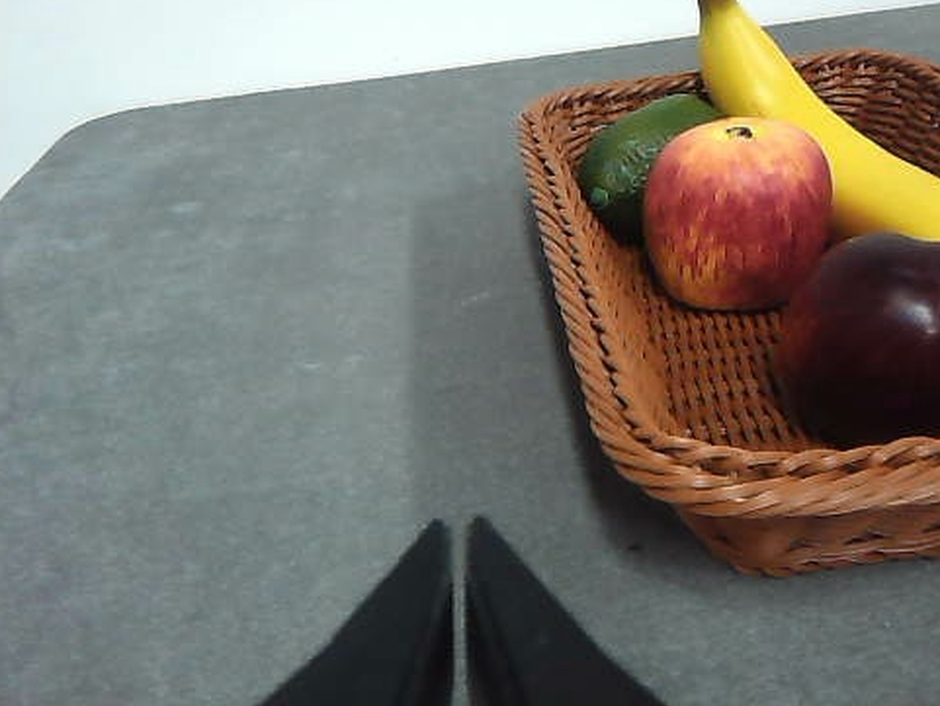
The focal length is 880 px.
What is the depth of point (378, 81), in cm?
70.4
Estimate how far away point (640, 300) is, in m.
0.361
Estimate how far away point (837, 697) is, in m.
0.222
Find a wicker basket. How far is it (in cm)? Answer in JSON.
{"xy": [686, 417], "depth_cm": 30.1}
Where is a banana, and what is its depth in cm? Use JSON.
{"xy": [882, 194], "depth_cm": 34.0}
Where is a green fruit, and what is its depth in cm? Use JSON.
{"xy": [616, 163], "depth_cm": 38.0}
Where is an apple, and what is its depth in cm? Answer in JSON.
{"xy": [739, 188], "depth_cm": 31.4}
